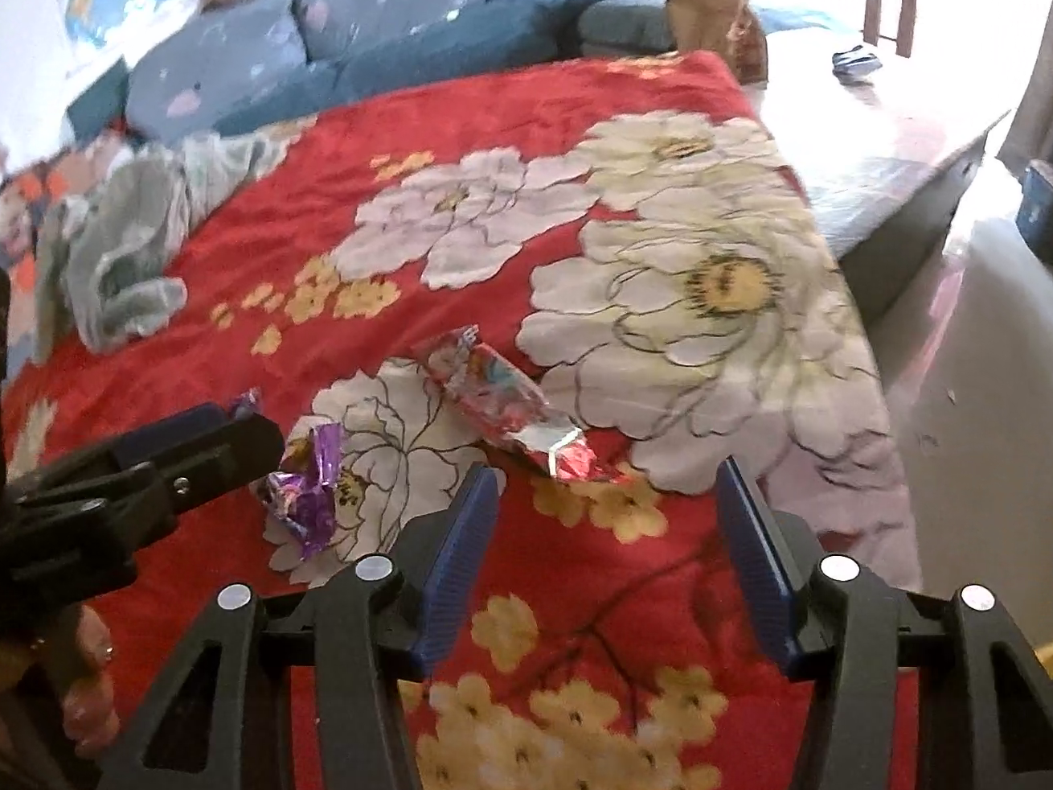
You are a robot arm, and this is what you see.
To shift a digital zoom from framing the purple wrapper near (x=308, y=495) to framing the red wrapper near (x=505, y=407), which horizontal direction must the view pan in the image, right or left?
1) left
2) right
2)
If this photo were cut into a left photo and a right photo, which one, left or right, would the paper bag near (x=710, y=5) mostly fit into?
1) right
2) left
1)
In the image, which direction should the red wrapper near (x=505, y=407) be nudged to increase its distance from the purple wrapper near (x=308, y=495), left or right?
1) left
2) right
2)
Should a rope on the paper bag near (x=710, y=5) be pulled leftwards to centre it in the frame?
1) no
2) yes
2)
